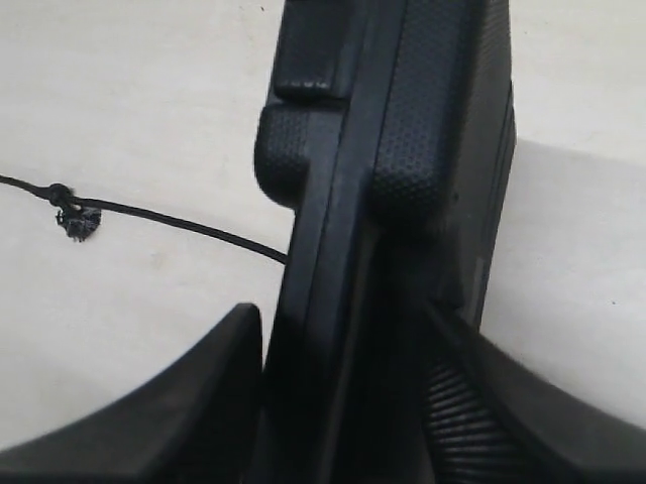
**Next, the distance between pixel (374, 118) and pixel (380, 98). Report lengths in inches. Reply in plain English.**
Looks like 0.2 inches.

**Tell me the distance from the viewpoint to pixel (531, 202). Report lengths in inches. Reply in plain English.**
Approximately 12.3 inches.

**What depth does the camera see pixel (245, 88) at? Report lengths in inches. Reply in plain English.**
Roughly 16.3 inches from the viewpoint.

